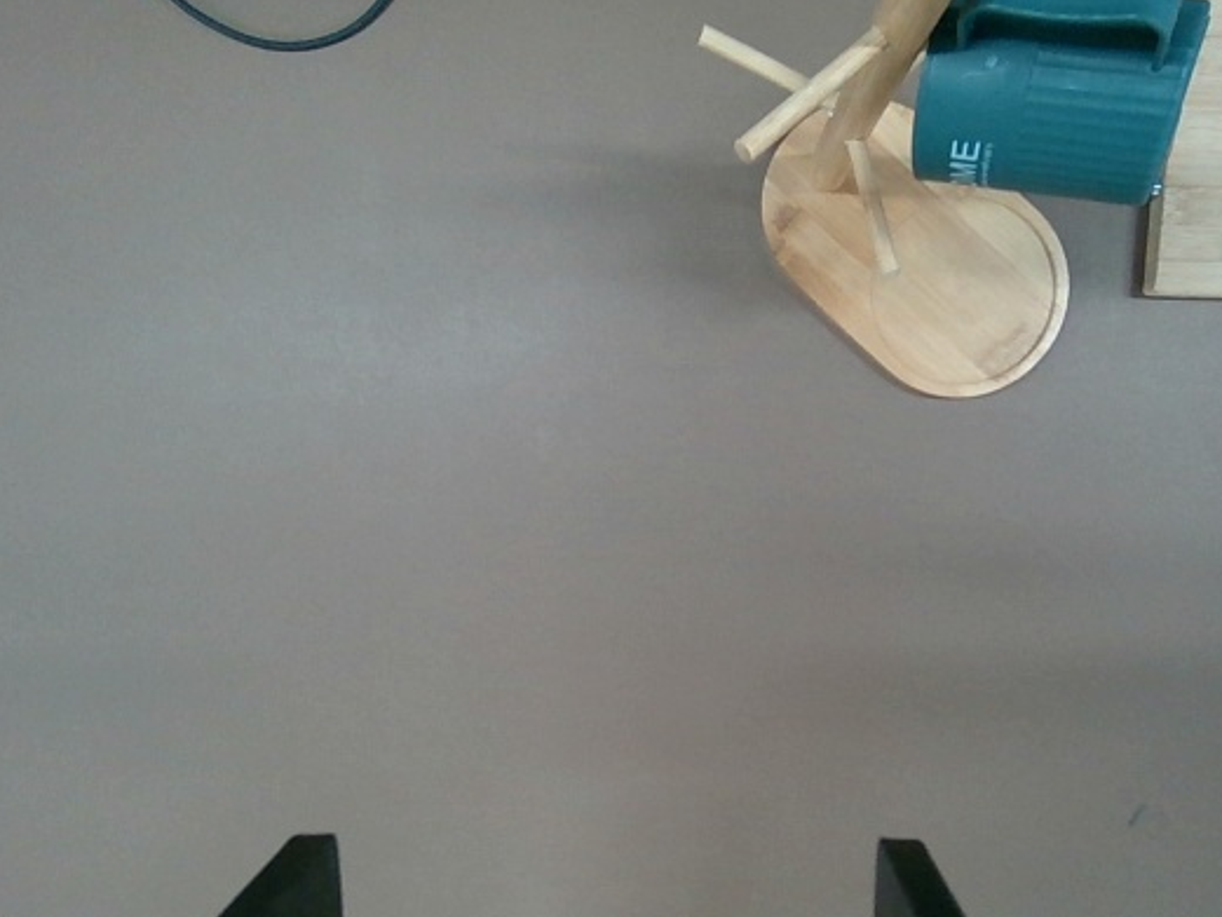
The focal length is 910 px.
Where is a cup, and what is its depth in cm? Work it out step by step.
Pixel: (1056, 106)
Endpoints: (927, 59), (1182, 96)
Span in pixels = √((1182 - 927)² + (96 - 59)²) = 258 px
Real span ≈ 9.5 cm
Depth = focal length × real span / span in pixels = 910 × 9.5 / 258 = 33.5 cm
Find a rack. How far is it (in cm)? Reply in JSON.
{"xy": [937, 294], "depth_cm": 59.1}
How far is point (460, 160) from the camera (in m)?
0.599
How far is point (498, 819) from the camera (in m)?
0.660
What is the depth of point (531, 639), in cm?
64.0
